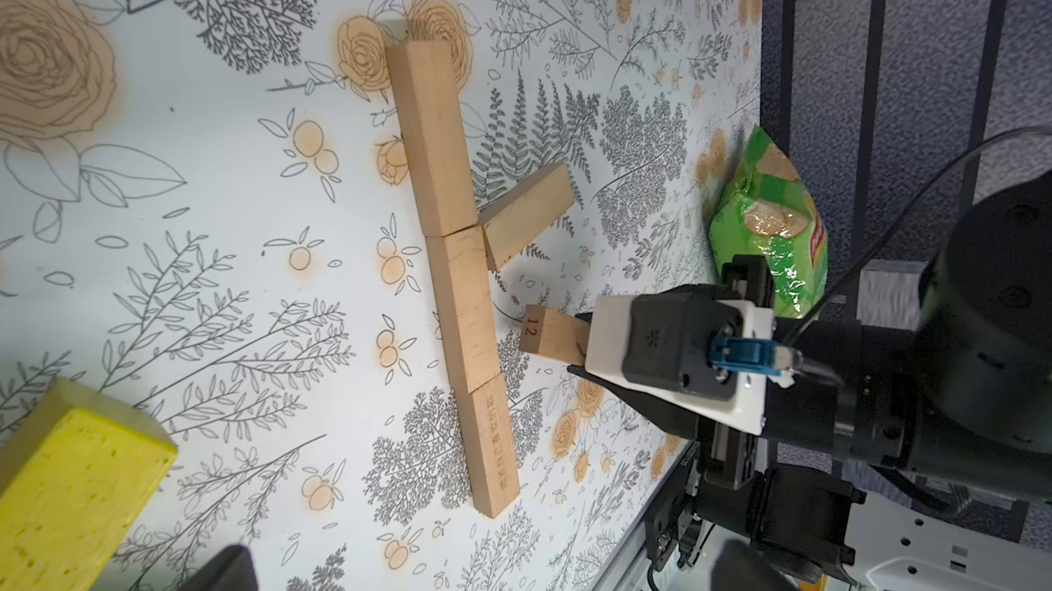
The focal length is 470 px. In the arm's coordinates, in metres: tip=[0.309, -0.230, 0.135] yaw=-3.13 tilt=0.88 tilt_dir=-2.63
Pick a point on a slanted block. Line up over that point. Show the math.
Slanted block: at (523, 215)
Where the gripper would land: (251, 425)
Gap right in the image: about 0.135 m
Gap up in the image: about 0.077 m
Image right, in the arm's axes = (cos(yaw), sin(yaw)) = (cos(-3.13), sin(-3.13)) = (-1.000, -0.012)
Image up, in the arm's axes = (-sin(yaw), cos(yaw)) = (0.012, -1.000)
Move = gap right * image right + gap up * image up = 0.135 * (-1.000, -0.012) + 0.077 * (0.012, -1.000) = (-0.134, -0.079) m
Target = tip + move = (0.309, -0.230) + (-0.134, -0.079) = (0.175, -0.309) m
Length of the move = sqrt((-0.134)^2 + (-0.079)^2) = 0.156 m
Already lined up (within 0.02 m)? 0.156 >= 0.02, so no
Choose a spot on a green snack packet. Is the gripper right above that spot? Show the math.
Green snack packet: at (765, 229)
Where the gripper would land: (251, 425)
Gap right in the image: about 0.426 m
Gap up in the image: about 0.077 m
Image right, in the arm's axes = (cos(yaw), sin(yaw)) = (cos(-3.13), sin(-3.13)) = (-1.000, -0.012)
Image up, in the arm's axes = (-sin(yaw), cos(yaw)) = (0.012, -1.000)
Move = gap right * image right + gap up * image up = 0.426 * (-1.000, -0.012) + 0.077 * (0.012, -1.000) = (-0.425, -0.082) m
Target = tip + move = (0.309, -0.230) + (-0.425, -0.082) = (-0.116, -0.312) m
Length of the move = sqrt((-0.425)^2 + (-0.082)^2) = 0.433 m
Lined up (within 0.02 m)? 0.433 >= 0.02, so no
